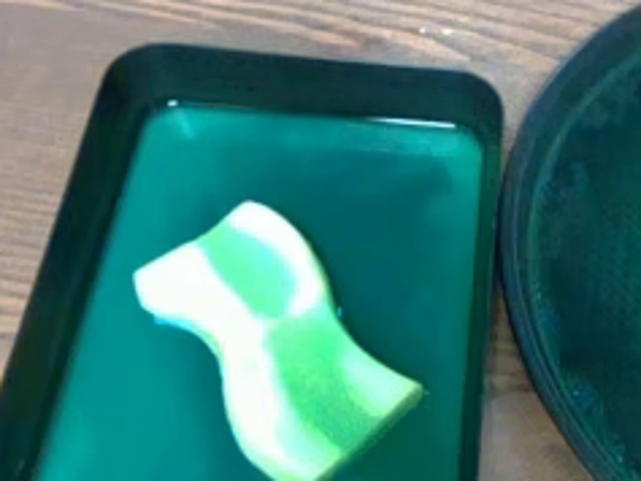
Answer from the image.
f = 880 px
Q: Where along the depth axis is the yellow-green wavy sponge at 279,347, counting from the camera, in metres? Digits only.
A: 0.375
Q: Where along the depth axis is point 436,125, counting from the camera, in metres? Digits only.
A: 0.457
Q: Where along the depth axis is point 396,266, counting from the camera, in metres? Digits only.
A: 0.422
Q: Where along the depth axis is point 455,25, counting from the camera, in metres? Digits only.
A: 0.495
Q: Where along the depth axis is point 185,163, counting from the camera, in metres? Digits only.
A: 0.465
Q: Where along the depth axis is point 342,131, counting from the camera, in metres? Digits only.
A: 0.464
